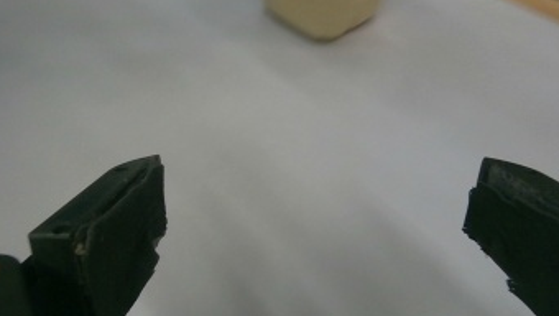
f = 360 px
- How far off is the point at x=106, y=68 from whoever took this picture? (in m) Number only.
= 0.260
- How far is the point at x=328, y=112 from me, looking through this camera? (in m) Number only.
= 0.243
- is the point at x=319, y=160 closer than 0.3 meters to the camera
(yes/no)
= yes
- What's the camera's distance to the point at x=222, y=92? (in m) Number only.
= 0.249
